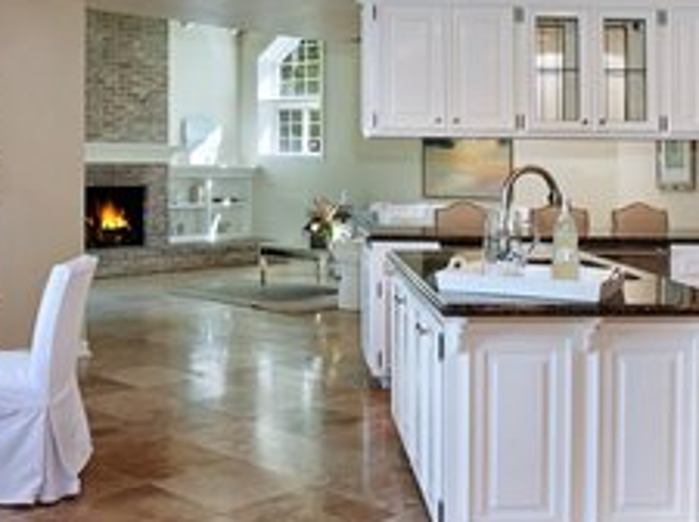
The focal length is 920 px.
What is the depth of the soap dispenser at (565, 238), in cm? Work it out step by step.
Edge pixels: (565, 207), (565, 279)
Real span: about 26.0 cm
Apparent span = 279 - 207 = 72 px
Depth = focal length * real span / apparent span = 920 * 26.0 / 72 = 332.2 cm
